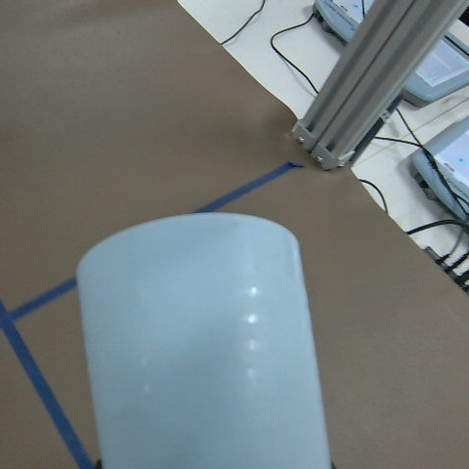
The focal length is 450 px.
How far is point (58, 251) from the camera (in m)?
0.410
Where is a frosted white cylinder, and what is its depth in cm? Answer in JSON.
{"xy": [194, 307], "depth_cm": 12.7}
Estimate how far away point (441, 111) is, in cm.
78.8
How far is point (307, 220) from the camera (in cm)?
48.1
